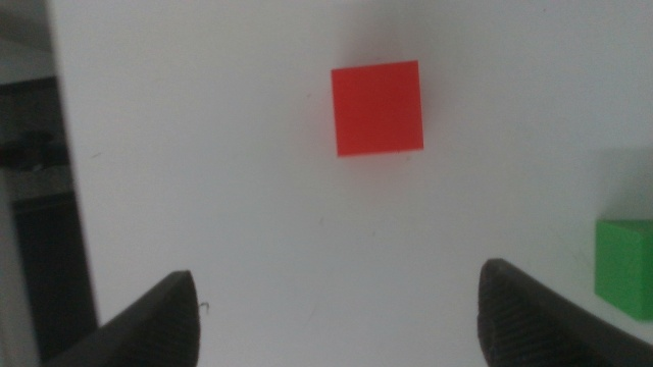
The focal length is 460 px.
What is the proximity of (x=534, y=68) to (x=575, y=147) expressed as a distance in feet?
0.19

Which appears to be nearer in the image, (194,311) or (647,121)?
(194,311)

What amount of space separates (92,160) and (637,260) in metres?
0.35

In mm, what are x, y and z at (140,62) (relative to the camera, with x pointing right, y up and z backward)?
(-125, 81, -313)

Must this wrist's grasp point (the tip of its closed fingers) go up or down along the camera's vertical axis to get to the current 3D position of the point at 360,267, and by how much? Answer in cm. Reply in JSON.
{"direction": "down", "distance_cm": 2.6}

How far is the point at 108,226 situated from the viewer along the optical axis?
32.0 cm

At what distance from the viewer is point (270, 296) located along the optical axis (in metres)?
0.32

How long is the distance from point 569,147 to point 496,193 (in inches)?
2.15

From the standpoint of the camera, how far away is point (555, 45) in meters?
0.30

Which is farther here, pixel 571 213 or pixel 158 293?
pixel 571 213

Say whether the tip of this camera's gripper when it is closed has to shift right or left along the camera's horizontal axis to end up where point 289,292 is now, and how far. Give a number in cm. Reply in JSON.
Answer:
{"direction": "left", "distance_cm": 2.9}

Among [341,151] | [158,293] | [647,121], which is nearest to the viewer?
[158,293]

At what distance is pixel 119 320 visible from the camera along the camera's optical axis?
3.60 inches

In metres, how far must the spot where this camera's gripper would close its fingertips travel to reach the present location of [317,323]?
0.21

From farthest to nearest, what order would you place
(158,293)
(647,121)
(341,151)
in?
(647,121) → (341,151) → (158,293)

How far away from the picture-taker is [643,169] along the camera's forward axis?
297 mm

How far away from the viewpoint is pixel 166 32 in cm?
31.1

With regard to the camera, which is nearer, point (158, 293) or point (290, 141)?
point (158, 293)

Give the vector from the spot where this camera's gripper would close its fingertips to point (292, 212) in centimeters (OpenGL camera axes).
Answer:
(-2.7, 1.1, -19.2)

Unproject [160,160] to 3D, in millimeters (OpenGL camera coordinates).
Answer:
(-113, 15, -315)

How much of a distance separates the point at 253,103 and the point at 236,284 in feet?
0.41

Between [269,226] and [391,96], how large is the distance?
0.12 meters

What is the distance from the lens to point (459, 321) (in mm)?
309

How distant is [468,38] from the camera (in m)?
0.30

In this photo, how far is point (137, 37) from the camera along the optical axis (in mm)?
312

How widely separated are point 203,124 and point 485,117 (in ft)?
0.61

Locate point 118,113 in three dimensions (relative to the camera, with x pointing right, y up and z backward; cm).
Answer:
(-14.1, 4.7, -31.5)
